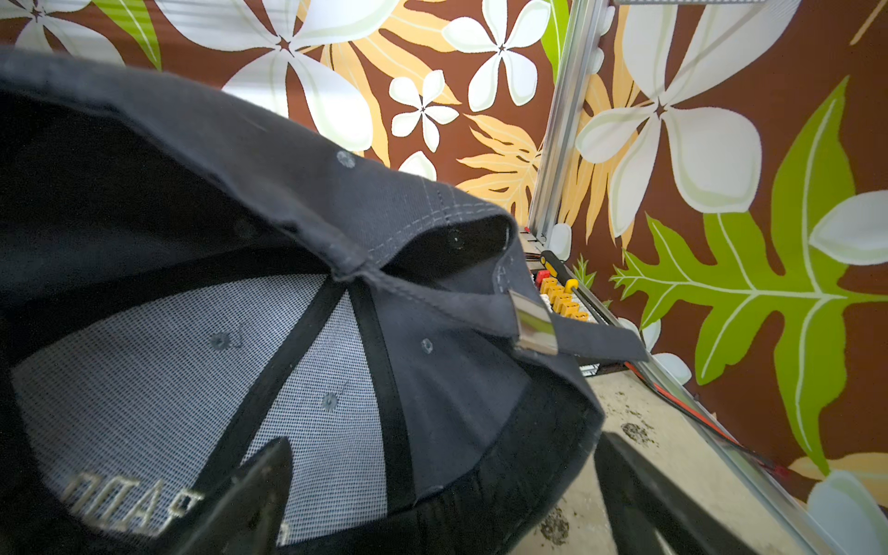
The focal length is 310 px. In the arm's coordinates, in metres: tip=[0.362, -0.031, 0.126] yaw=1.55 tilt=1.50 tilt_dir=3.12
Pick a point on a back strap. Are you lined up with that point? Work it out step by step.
Back strap: pixel (461, 307)
Where the gripper would land if it went straight down: (437, 540)
Offset right in the picture ≈ 0.003 m
Offset up in the picture ≈ 0.018 m
Picture right, in the arm's axes = (cos(yaw), sin(yaw)) = (cos(1.55), sin(1.55)) = (0.021, 1.000)
Picture up, in the arm's axes = (-sin(yaw), cos(yaw)) = (-1.000, 0.021)
Move = offset right * picture right + offset up * picture up = 0.003 * (0.021, 1.000) + 0.018 * (-1.000, 0.021) = (-0.018, 0.003) m
Target = tip + move = (0.362, -0.031) + (-0.018, 0.003) = (0.344, -0.028) m
Length of the move = sqrt((-0.018)^2 + 0.003^2) = 0.018 m
Lined up (within 0.02 m)? 0.018 < 0.02, so yes
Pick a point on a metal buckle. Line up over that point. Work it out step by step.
Metal buckle: pixel (533, 327)
Where the gripper would land if it went straight down: (437, 540)
Offset right in the picture ≈ 0.027 m
Offset up in the picture ≈ 0.026 m
Picture right, in the arm's axes = (cos(yaw), sin(yaw)) = (cos(1.55), sin(1.55)) = (0.021, 1.000)
Picture up, in the arm's axes = (-sin(yaw), cos(yaw)) = (-1.000, 0.021)
Move = offset right * picture right + offset up * picture up = 0.027 * (0.021, 1.000) + 0.026 * (-1.000, 0.021) = (-0.025, 0.028) m
Target = tip + move = (0.362, -0.031) + (-0.025, 0.028) = (0.337, -0.003) m
Length of the move = sqrt((-0.025)^2 + 0.028^2) = 0.038 m
Lined up before moving (within 0.02 m)? 0.038 >= 0.02, so no
